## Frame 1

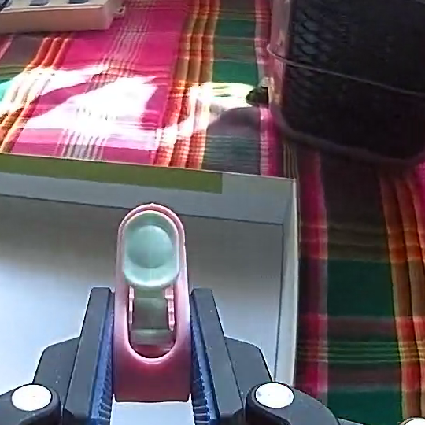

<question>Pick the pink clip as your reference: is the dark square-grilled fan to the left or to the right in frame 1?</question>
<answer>Right</answer>
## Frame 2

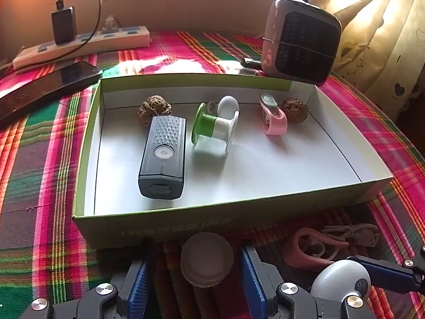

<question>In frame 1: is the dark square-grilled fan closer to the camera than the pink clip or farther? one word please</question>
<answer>Farther</answer>
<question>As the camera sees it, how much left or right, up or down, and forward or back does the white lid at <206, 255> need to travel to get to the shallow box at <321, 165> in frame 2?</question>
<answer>11.3 centimeters to the right, 5.5 centimeters up, 7.9 centimeters forward</answer>
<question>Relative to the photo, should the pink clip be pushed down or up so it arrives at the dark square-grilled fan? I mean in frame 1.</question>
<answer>Up</answer>
